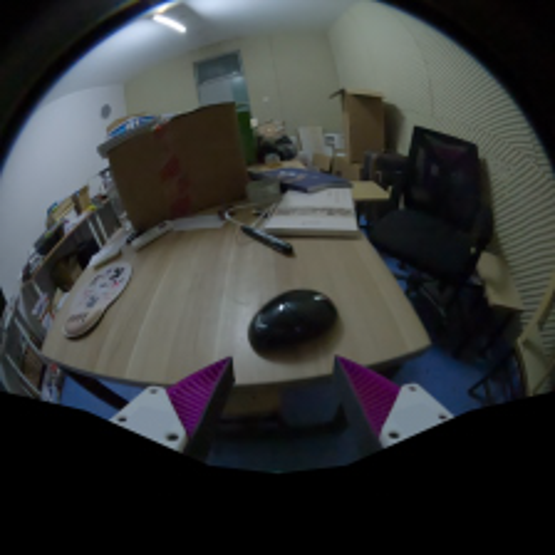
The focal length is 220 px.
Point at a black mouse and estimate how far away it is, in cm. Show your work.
Location: (291, 318)
Edges: (248, 336), (330, 302)
Apparent span = sqrt((330 - 248)**2 + (336 - 302)**2) = 89 px
True span ~ 9.8 cm
Depth = focal length * true span / apparent span = 220 * 9.8 / 89 = 24.2 cm
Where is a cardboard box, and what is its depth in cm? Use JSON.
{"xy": [187, 164], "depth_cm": 51.5}
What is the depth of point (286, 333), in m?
0.219
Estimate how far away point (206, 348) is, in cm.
23.9
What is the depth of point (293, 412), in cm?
77.2
